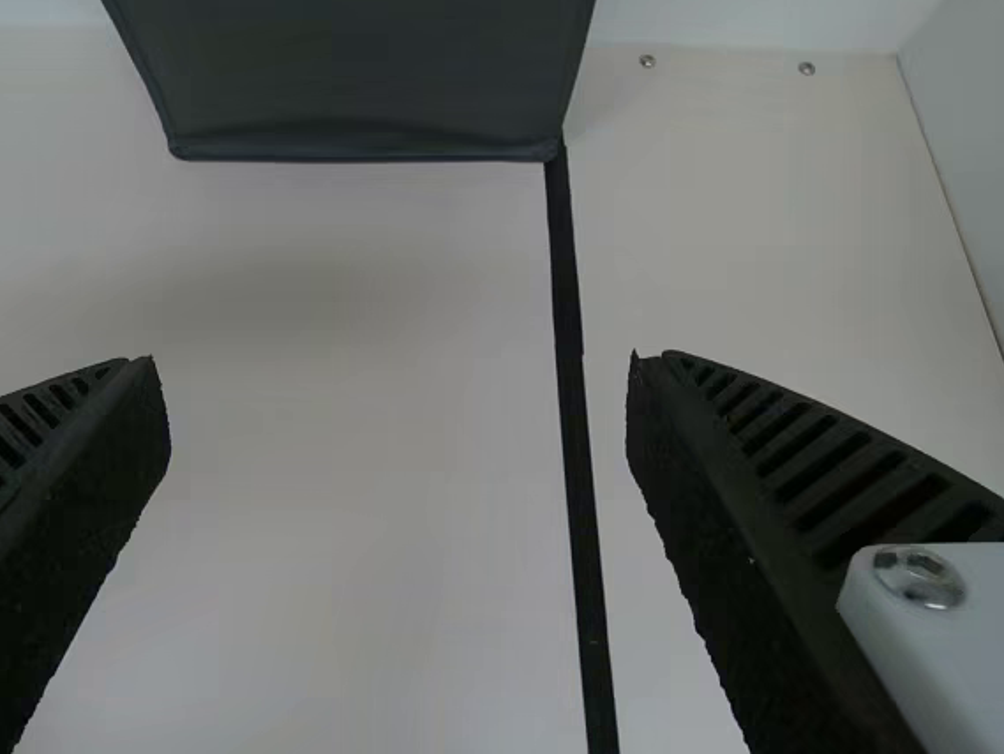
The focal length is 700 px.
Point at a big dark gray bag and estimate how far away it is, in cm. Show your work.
Position in the image: (348, 55)
Edge pixels: (120, 34), (586, 34)
Size in pixels = 586 - 120 = 466 px
Real size ≈ 28.8 cm
Distance from the camera = focal length · real size / size in pixels = 700 · 28.8 / 466 = 43.3 cm
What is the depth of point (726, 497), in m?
0.080
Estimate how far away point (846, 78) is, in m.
0.596
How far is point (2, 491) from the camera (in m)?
0.078
